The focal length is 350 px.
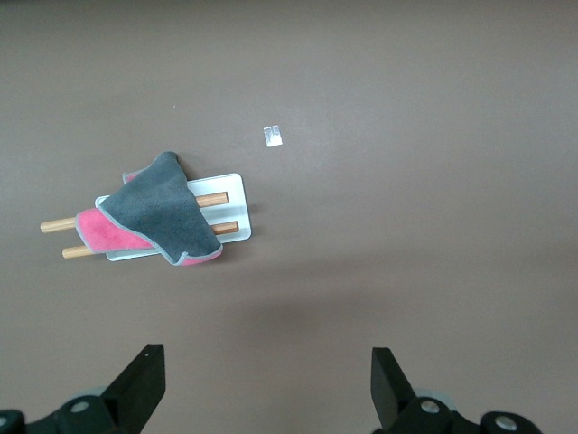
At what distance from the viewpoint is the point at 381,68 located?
0.535 m

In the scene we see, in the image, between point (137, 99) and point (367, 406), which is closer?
point (137, 99)

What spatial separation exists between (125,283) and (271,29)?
469 millimetres

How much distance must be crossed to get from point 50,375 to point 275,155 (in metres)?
0.538

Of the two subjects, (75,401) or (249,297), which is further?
(249,297)

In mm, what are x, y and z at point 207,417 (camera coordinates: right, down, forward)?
(-145, 336, 595)

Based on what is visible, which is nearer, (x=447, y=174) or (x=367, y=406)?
(x=447, y=174)

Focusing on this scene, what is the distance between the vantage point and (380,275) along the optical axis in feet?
1.852

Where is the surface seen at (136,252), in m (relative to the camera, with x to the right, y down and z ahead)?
(-0.252, 0.052, 0.567)

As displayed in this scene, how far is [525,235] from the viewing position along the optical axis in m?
0.553

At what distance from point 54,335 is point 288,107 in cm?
54.6

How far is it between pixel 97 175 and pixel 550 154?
0.717 m

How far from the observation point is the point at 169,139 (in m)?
0.553

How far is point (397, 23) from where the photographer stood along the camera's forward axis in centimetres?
52.8

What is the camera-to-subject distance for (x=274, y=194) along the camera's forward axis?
557mm

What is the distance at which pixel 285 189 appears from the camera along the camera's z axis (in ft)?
1.823

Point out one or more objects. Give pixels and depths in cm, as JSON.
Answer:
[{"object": "cloth", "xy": [163, 212], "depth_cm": 42.9}]

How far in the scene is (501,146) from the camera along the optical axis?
54.2cm
